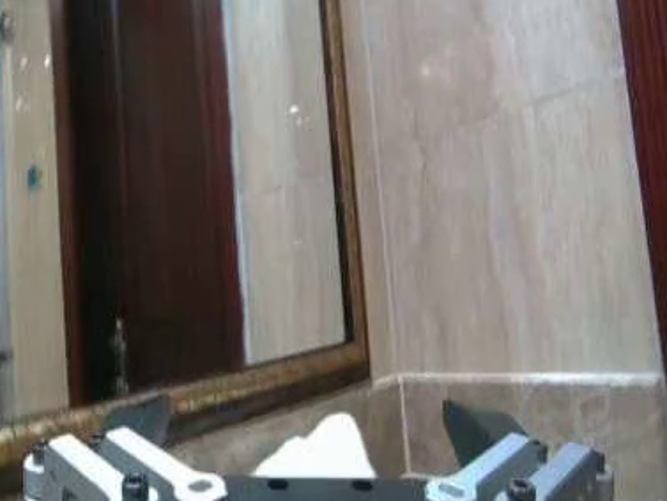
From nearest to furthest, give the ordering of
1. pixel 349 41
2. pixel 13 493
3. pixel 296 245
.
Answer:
1. pixel 13 493
2. pixel 349 41
3. pixel 296 245

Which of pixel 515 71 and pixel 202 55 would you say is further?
pixel 202 55

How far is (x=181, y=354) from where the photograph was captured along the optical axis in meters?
1.49

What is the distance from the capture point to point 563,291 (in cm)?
82.2

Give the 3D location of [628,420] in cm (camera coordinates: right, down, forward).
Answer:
(36.1, 15.6, 76.1)

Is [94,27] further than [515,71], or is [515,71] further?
[94,27]

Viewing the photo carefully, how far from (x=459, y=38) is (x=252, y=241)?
20.06 inches

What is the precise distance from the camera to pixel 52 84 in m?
1.70

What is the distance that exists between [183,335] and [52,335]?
20.91 inches

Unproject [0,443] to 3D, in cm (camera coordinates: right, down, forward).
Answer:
(-28.4, 12.3, 47.1)

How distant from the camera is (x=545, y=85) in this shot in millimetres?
839

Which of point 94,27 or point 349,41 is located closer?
point 349,41

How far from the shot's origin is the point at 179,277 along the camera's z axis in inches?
59.01

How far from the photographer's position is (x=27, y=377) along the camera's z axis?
1.83 meters

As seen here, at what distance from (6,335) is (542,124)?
5.923 ft

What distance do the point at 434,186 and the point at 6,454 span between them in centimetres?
67.6

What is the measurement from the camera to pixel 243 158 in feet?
3.97

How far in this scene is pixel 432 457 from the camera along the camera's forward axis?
3.037 ft

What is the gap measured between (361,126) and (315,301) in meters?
0.26

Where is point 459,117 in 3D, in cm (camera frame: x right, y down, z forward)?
(19.1, -15.6, 92.1)

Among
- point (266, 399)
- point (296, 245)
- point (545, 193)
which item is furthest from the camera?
point (296, 245)

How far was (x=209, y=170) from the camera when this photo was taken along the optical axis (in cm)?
135.7

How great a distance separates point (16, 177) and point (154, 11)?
2.369ft
